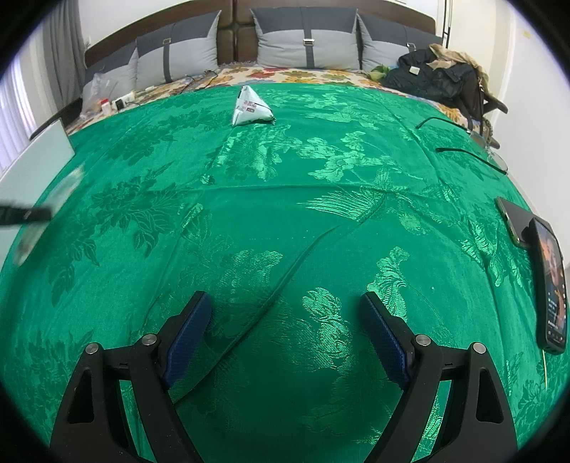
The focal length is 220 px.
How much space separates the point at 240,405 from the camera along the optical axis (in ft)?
0.274

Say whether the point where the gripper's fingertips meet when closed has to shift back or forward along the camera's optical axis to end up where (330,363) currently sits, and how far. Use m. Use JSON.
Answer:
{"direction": "back", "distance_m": 0.033}

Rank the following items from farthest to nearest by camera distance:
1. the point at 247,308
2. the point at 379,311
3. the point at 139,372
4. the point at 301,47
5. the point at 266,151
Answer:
the point at 301,47, the point at 266,151, the point at 247,308, the point at 379,311, the point at 139,372

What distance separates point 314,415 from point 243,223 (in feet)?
0.422

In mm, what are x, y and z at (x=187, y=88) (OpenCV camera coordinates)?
(-398, -620, 715)

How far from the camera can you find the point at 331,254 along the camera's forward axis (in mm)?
137

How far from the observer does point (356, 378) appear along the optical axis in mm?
90

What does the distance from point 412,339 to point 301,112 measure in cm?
30.8

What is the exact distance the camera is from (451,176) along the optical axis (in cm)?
19.5

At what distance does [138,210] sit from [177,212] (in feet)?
0.150

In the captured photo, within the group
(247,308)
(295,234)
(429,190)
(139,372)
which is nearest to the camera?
(139,372)

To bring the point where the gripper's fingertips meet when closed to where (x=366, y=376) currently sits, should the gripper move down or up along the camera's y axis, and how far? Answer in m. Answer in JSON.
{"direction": "down", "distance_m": 0.036}

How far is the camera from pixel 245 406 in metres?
0.083

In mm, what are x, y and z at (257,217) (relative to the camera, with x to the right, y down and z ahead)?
(-18, -13, 157)

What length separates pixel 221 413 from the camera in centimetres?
8.0

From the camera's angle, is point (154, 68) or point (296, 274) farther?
point (154, 68)

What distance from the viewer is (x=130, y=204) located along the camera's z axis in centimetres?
17.4

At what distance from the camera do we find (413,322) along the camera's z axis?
10.5 cm

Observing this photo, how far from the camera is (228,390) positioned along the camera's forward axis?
8.8 cm

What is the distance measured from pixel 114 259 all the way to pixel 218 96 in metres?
0.380

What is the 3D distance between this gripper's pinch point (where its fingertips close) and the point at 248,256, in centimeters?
3.3

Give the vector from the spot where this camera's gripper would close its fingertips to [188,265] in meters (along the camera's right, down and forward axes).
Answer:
(-0.062, -0.017, 0.004)

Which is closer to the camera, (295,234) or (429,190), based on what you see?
(295,234)

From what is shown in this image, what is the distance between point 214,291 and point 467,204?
0.243 metres

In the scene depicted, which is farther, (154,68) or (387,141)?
(154,68)

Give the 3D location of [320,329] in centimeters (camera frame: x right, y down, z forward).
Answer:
(2.1, 5.0, 10.8)

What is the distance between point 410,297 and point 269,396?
98mm
